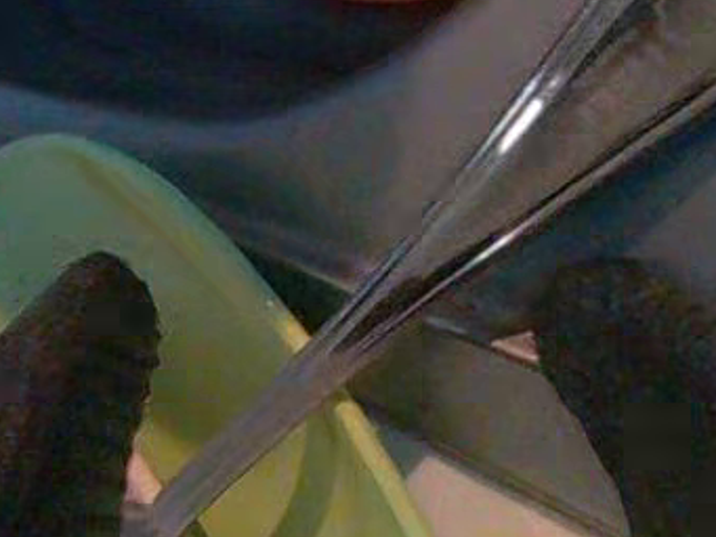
Operator: Does the point at column 561, row 110 fall at a range of less than 8.5 cm from the camera? Return a boolean.
Robot: false
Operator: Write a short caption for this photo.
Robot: Shiny metal utensil across a green dish
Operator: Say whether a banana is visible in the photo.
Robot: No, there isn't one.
Operator: Which has the larger distance to the camera, the spot at pixel column 389, row 179 or the spot at pixel column 626, row 97?
Robot: Probably the spot at pixel column 389, row 179.
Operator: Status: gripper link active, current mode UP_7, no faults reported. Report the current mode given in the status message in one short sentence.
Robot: The current mode is UP_7.
Operator: Under 10 cm from the camera, the spot at pixel column 177, row 202? Return a boolean.
Robot: false
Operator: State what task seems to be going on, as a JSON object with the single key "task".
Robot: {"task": "handling a shiny metal utensil at a green dish"}
Operator: What's the distance to the spot at pixel column 395, row 82 from the camera position?
Robot: It's 12.8 cm away.
